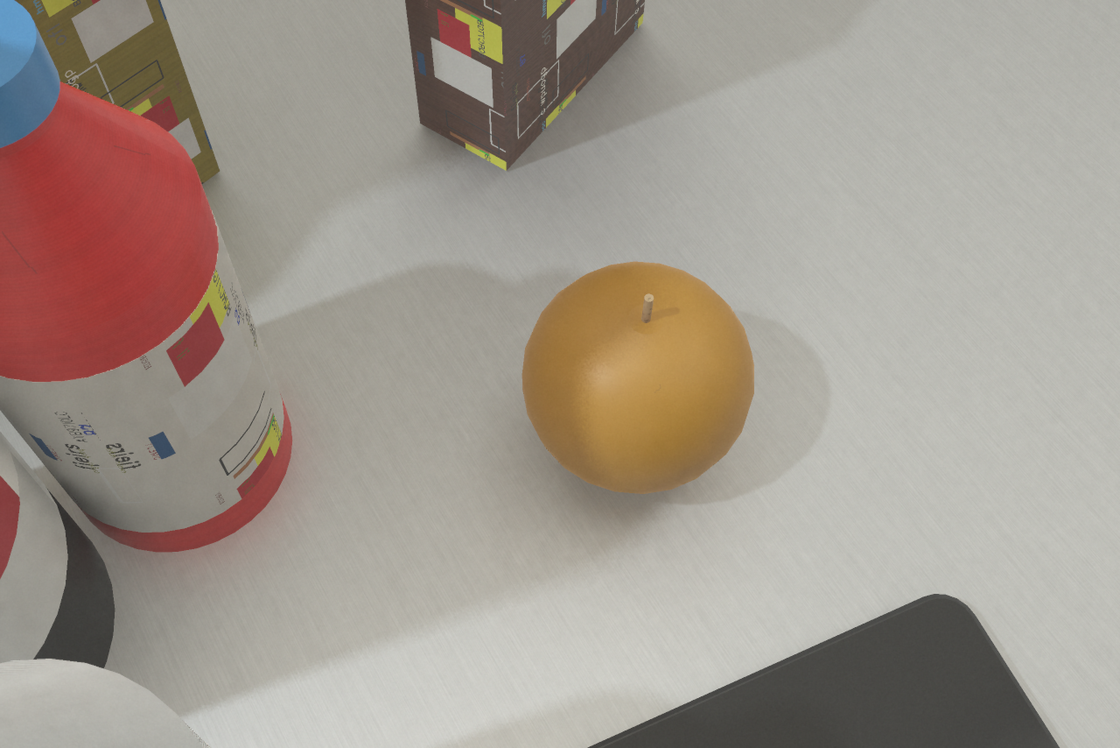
Compute the norm of the vector from the point at [968, 206] to the point at [232, 469]. Answer in meters. -> 0.266 m
If you stretched a string from the point at [137, 338] straight to the point at [631, 486], how long would it be (meters)? -> 0.139 m
Which of the two, the point at [232, 469] or the point at [9, 14], is further from the camera? -> the point at [232, 469]
Please report the distance between the lens and the point at [550, 552]. Answer in meters. -> 0.351 m
Guess how far the point at [968, 206] is from the lens. Answer in meters. -> 0.420 m
Which is nearest the camera out of the point at [137, 338] and the point at [631, 486]? -> the point at [137, 338]
Taking 0.8 m as the threshold, is the point at [728, 312] beyond it from the camera? Return a boolean. -> false
